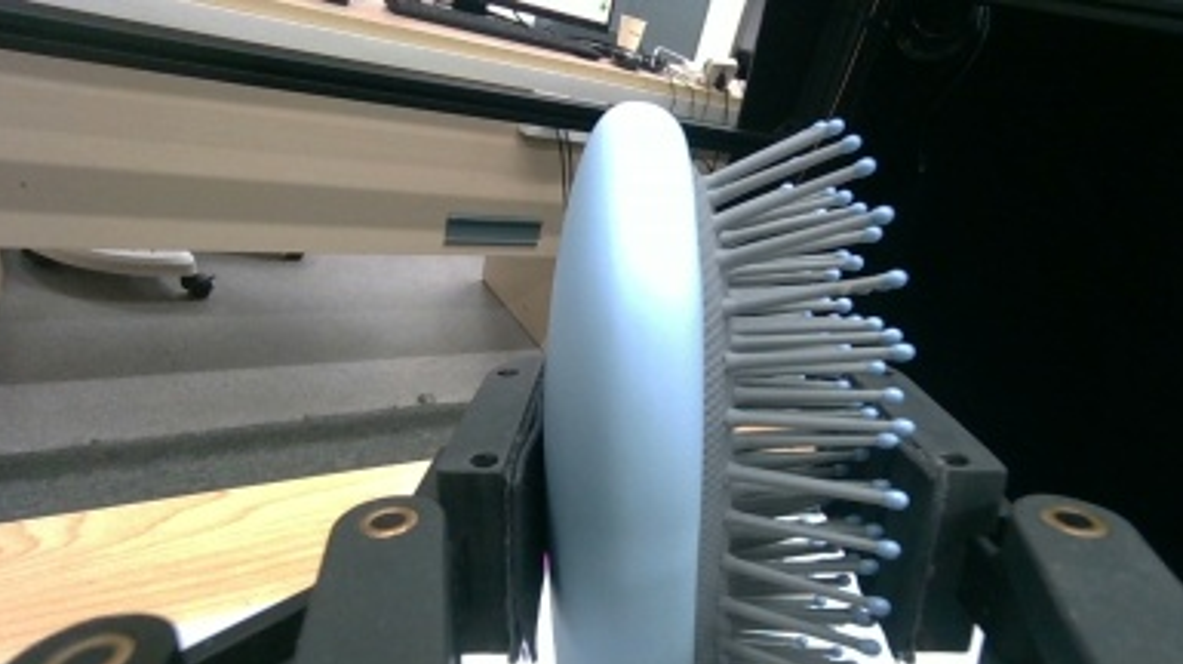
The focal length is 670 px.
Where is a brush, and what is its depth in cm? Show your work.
Pixel: (717, 425)
Edge pixels: (545, 421), (904, 421)
Size in the image = 904 - 545 = 359 px
Physical size ≈ 4.4 cm
Depth = focal length × physical size / size in the image = 670 × 4.4 / 359 = 8.2 cm
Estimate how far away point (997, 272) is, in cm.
114.6
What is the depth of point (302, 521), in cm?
33.1
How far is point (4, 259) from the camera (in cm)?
153.6
